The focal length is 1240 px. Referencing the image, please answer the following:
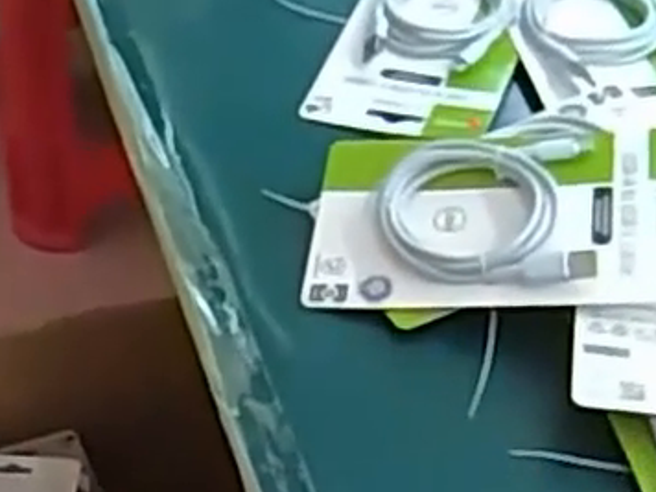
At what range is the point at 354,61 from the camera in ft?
2.245

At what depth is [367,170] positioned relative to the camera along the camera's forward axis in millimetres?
595

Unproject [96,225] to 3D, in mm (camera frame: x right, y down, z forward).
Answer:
(-304, -26, 1636)

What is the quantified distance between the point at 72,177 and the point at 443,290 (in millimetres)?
1210

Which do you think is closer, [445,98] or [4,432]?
[445,98]

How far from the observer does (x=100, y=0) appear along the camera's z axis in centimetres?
75.5

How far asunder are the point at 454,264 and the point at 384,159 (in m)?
0.079

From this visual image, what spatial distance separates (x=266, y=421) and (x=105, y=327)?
40.5 centimetres

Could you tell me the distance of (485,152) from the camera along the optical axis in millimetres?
576

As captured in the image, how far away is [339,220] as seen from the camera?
57.9cm

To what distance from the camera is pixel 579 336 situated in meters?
0.513

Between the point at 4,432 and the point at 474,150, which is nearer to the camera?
the point at 474,150

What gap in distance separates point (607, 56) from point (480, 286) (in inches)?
8.07

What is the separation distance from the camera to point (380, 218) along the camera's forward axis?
568 mm

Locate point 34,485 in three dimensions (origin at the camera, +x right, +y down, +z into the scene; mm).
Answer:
(-221, 180, 928)

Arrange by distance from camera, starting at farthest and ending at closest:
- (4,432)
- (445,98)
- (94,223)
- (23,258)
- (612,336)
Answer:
(23,258) > (94,223) > (4,432) > (445,98) > (612,336)

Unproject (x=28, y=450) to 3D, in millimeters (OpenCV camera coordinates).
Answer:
(-232, 159, 958)

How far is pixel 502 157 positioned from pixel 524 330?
0.294 feet

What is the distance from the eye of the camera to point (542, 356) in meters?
0.513

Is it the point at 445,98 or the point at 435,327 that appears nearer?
the point at 435,327

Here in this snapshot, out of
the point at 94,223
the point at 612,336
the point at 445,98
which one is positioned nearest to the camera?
the point at 612,336

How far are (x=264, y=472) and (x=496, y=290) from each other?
0.428 ft

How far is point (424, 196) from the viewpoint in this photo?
576 mm
